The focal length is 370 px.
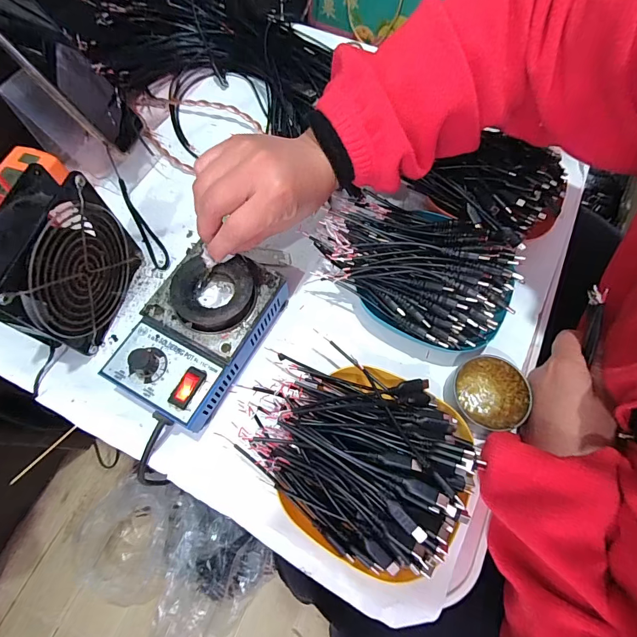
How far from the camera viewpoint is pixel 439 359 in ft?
1.146

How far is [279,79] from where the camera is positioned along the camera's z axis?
43.7 cm

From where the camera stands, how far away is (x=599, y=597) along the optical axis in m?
0.224

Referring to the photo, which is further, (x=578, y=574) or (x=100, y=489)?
(x=100, y=489)

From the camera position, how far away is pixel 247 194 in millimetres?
262

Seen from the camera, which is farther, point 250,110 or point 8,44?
point 250,110

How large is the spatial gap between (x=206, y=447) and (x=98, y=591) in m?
0.580

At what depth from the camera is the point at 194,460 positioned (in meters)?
0.313

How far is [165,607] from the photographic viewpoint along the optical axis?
0.547 metres

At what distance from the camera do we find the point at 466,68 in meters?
0.272

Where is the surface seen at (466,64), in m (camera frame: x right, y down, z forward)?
(0.108, -0.185, 0.270)

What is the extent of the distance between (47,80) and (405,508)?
477 mm

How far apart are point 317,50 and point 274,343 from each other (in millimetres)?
371

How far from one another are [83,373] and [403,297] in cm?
29.8

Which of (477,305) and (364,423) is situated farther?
(477,305)

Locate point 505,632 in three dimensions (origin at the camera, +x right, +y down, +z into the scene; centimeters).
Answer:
(13.4, 22.5, 26.6)

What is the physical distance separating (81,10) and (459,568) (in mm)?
685

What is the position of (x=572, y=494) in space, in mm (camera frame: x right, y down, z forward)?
(158, 110, 231)

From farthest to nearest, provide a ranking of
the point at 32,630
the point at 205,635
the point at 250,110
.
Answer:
the point at 32,630 → the point at 205,635 → the point at 250,110

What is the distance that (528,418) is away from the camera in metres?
0.302

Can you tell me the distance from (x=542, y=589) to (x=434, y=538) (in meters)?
0.079

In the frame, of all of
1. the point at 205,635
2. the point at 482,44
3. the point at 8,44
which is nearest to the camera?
the point at 482,44

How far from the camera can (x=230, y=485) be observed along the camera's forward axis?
0.306m
